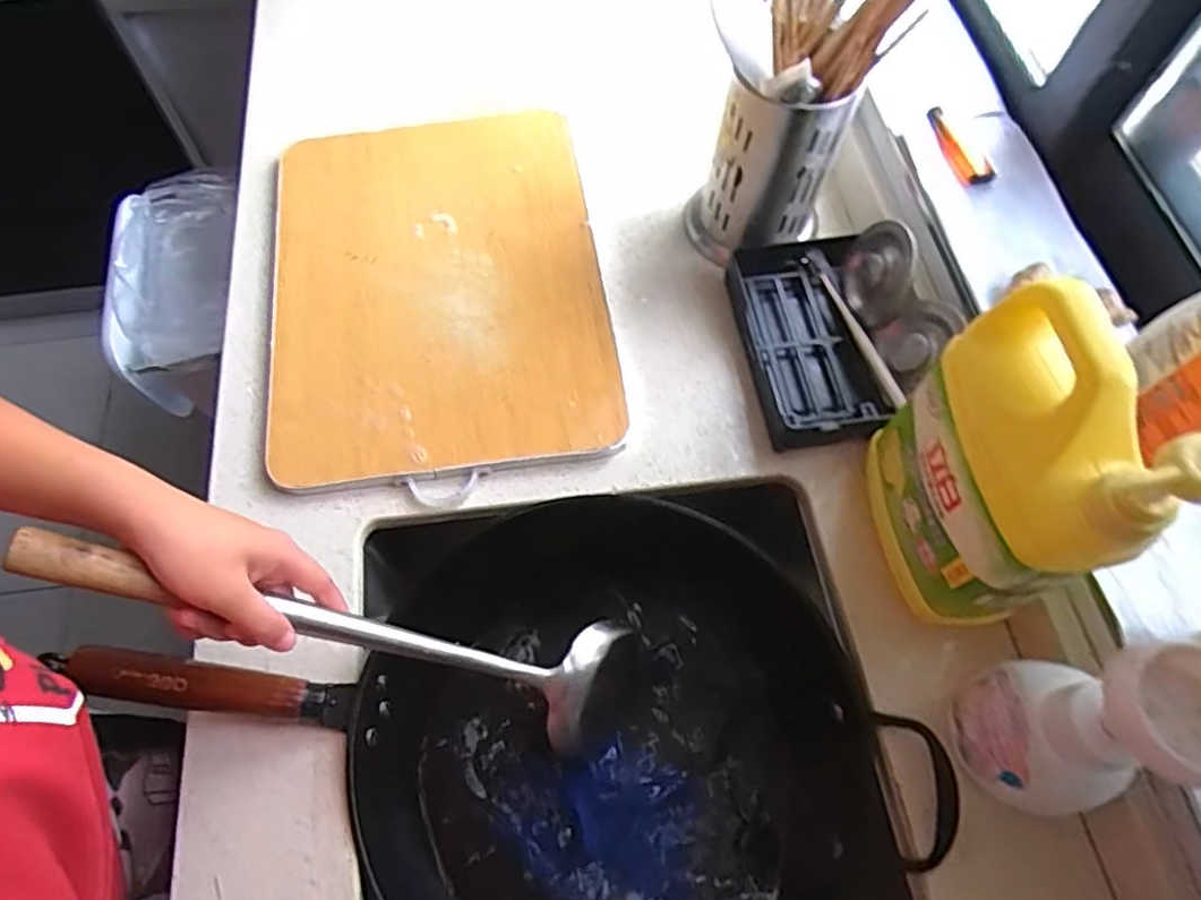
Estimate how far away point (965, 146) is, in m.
0.60
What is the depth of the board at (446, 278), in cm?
67.2
